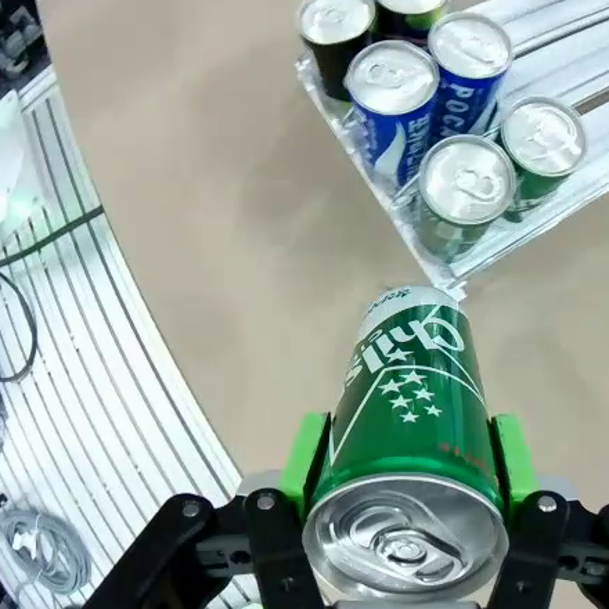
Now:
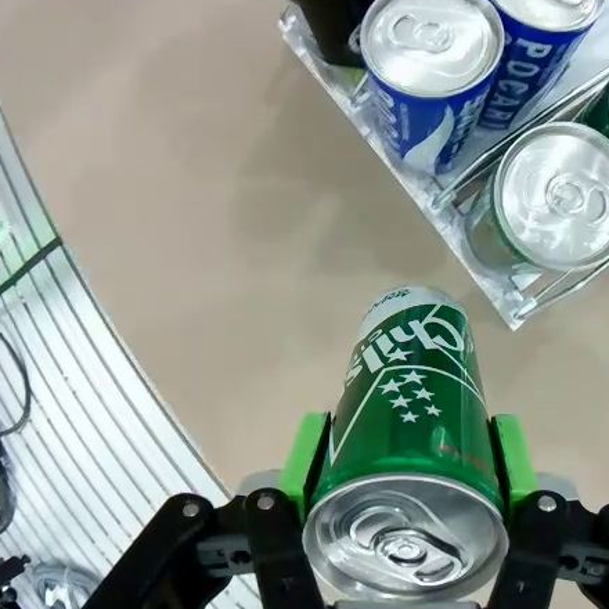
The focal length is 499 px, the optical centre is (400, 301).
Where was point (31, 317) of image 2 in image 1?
[49, 281]
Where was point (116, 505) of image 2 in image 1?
[98, 457]
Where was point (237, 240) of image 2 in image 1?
[244, 221]
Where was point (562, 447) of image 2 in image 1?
hidden
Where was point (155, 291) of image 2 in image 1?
[173, 253]
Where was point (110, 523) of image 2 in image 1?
[88, 474]
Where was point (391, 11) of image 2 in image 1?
[369, 60]
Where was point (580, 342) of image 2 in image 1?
[501, 324]
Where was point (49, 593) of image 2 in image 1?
[17, 537]
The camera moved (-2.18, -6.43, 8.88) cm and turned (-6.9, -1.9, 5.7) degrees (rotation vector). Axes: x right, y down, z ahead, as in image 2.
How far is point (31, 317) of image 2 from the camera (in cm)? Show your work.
Match in image 1: (49, 281)
Lens distortion: too large to triangulate
Depth by eye ≈ 45.5 cm
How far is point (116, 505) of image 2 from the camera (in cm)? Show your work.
Match in image 1: (98, 457)
Lens distortion: too large to triangulate
Depth by eye ≈ 46.2 cm
